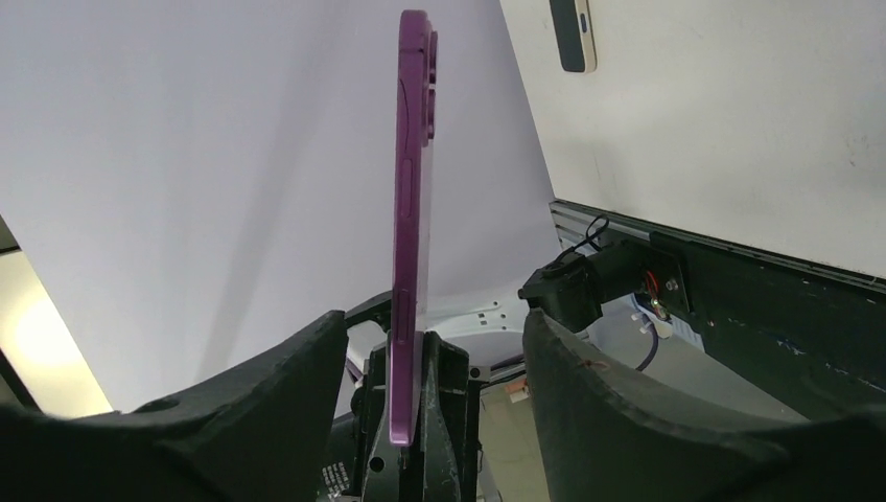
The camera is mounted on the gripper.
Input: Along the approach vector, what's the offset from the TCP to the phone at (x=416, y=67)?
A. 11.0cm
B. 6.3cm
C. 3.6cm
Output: C
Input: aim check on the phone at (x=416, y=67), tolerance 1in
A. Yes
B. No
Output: B
